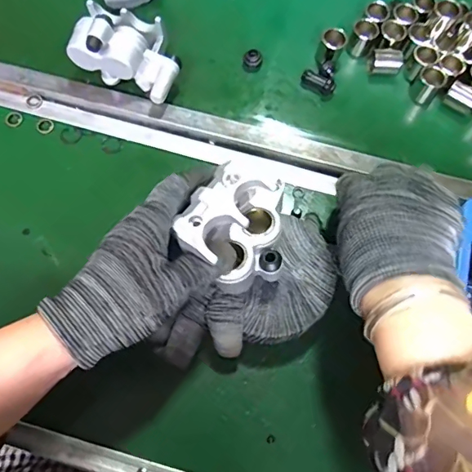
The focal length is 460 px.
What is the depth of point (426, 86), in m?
0.432
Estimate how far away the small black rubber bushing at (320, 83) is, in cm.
44.1
